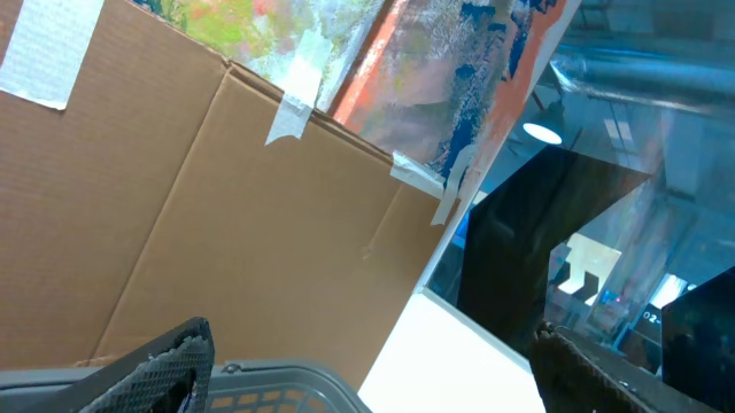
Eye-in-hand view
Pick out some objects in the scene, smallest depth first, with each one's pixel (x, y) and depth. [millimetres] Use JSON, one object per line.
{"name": "brown cardboard box", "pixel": [146, 205], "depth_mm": 437}
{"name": "colorful abstract painting", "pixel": [263, 36], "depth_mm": 454}
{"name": "gray plastic basket", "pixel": [269, 386], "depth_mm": 491}
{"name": "colorful abstract painting", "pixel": [435, 77], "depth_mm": 669}
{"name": "silver duct pipe", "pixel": [617, 75], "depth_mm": 757}

